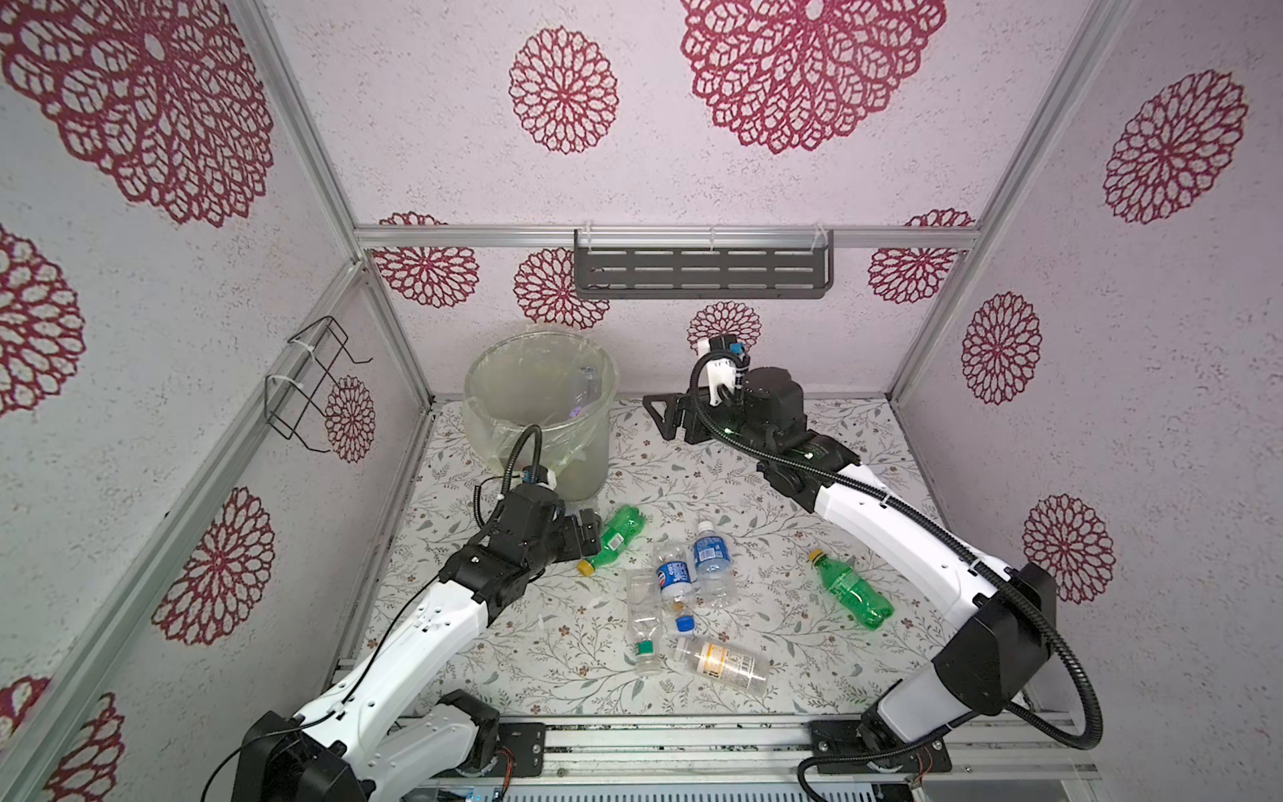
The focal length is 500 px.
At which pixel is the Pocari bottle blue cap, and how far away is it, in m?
(672, 570), 0.880 m
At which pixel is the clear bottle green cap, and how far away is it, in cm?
(645, 582), 88.2 cm
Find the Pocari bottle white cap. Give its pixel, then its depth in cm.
(713, 582), 93.4 cm
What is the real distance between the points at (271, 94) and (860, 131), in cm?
92.3
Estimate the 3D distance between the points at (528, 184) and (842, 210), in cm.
57.8
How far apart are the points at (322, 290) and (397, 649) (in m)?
0.71
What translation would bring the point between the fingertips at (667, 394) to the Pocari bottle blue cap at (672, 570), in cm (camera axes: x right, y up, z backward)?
1.6, -29.9, -12.4
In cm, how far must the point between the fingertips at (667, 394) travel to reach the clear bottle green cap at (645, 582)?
34.6
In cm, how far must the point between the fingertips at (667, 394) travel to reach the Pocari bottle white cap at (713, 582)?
39.1
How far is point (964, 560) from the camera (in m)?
0.46
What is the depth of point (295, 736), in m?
0.41
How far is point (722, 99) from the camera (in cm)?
78.9
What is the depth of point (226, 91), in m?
0.68
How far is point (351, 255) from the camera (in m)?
0.95
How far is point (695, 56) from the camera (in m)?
0.75
